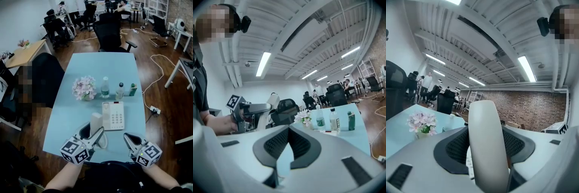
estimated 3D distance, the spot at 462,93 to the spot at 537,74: 18.3ft.
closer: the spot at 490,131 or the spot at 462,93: The spot at 490,131.
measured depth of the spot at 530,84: 7.0ft.
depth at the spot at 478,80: 15.4ft.
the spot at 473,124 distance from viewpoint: 0.3ft.
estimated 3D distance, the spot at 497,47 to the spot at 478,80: 10.8ft.
